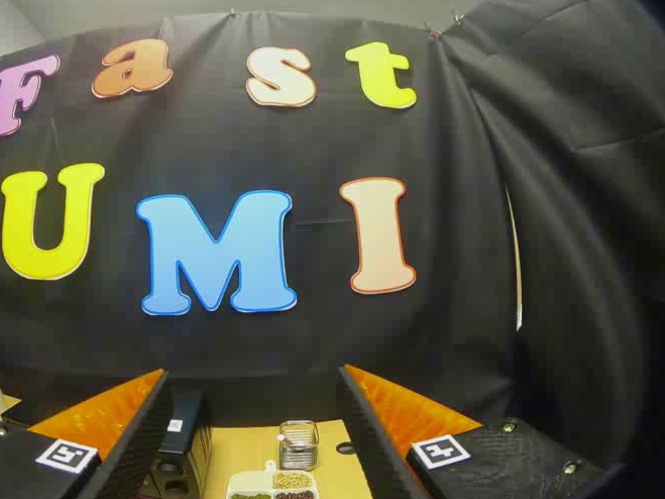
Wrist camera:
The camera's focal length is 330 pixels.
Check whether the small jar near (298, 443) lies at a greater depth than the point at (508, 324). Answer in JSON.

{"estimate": false}

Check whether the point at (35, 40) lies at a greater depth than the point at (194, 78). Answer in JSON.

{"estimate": true}

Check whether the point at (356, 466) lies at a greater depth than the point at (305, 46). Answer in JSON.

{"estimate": false}

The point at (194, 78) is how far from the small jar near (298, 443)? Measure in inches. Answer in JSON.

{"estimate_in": 35.5}

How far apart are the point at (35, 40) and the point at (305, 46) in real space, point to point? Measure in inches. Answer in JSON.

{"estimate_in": 90.4}

